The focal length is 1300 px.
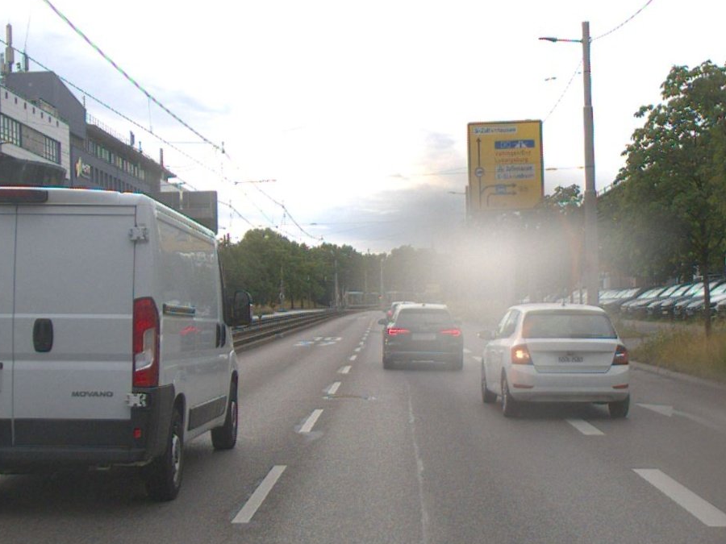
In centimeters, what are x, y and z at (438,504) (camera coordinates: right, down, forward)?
(57, 167, 975)

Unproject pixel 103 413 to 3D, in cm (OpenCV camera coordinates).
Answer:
(-167, 87, 845)

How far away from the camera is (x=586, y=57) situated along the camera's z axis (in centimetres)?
4846

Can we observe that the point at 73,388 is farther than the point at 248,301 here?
No

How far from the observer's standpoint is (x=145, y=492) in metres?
8.88

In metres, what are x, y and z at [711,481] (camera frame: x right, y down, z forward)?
(2.91, 1.67, 10.80)

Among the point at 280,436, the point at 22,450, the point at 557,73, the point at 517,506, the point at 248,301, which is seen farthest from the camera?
the point at 557,73

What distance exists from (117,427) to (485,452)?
5.57 meters

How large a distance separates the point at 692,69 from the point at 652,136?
8698 mm

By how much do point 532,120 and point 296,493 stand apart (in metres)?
47.7

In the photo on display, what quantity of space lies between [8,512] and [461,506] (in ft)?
10.6

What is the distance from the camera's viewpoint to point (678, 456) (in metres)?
12.7

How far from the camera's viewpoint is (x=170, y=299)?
927 cm

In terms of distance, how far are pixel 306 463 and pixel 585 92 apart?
38457mm

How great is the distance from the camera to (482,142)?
186 ft

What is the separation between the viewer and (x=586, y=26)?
4851cm

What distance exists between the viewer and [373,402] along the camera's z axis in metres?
19.2

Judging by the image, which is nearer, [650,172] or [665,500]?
[665,500]

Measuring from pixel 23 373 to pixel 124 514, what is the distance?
4.51 feet

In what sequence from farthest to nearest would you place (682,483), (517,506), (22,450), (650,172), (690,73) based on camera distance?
(650,172) → (690,73) → (682,483) → (517,506) → (22,450)

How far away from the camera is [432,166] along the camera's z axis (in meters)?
56.9

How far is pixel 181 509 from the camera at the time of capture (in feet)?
27.7

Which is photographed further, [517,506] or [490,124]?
[490,124]
